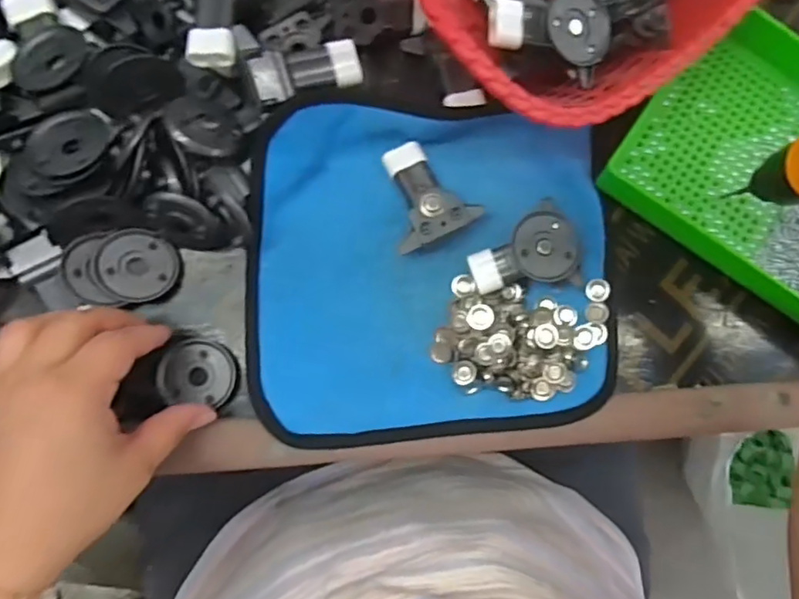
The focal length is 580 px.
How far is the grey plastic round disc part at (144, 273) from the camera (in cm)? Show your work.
Opposite edges: (92, 267), (184, 267)
Real size: about 5.4 cm
Apparent size = 184 - 92 = 92 px
Depth = focal length * real size / apparent size = 580 * 5.4 / 92 = 34.0 cm
